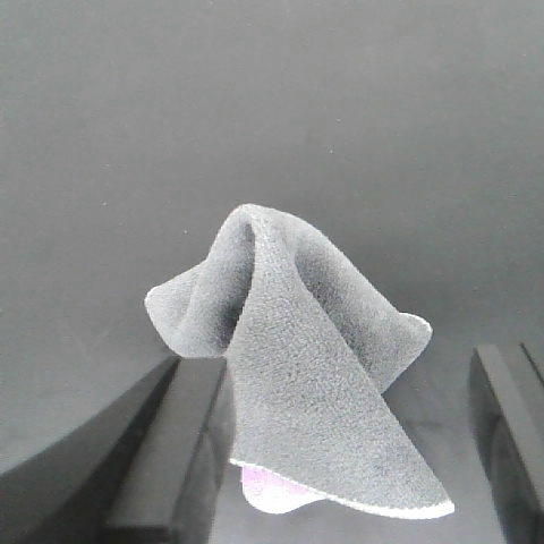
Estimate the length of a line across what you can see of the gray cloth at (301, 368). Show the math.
Physical span ~ 15.7 cm
Opposite edges: (186, 271), (444, 490)
Span in pixels = sqrt((444 - 186)**2 + (490 - 271)**2) = 338 px
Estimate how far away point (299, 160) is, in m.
0.361
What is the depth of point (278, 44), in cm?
39.0
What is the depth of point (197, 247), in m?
0.331
